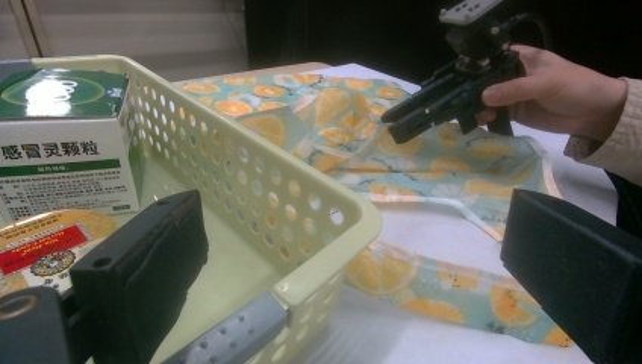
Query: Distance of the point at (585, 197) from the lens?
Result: 0.358m
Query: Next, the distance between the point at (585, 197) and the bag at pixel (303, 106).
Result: 0.323m
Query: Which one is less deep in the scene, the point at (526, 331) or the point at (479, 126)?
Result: the point at (526, 331)
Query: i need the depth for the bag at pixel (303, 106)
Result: 0.340m
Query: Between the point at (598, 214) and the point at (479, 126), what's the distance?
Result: 0.149m
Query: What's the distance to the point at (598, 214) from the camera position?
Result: 0.333m
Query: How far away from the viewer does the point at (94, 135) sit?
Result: 0.203m
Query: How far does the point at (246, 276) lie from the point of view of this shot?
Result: 0.207m
